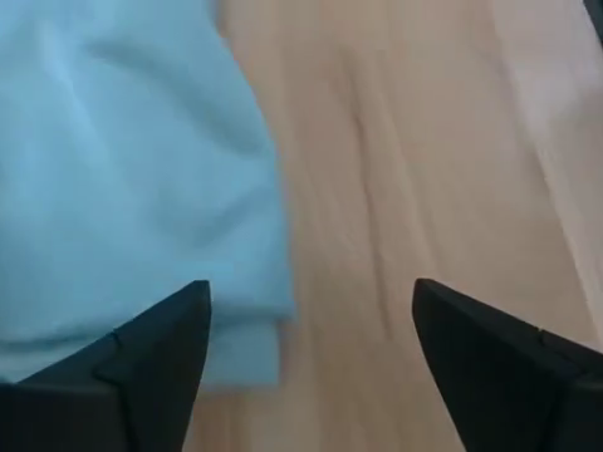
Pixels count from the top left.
Prompt: What is the projected distance from the fingertips to the light blue towel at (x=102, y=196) along the approach direction in centimeters? Round it. Answer in JSON.
Response: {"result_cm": 3}

Prompt: In the camera's picture, would you move the gripper up or down to point at the light blue towel? Answer in JSON.
Response: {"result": "up"}

Prompt: How big is the sideways gap from the hand to the light blue towel, and which way in centimeters? Round it. Answer in JSON. Count right as positive.
Response: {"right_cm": -7}

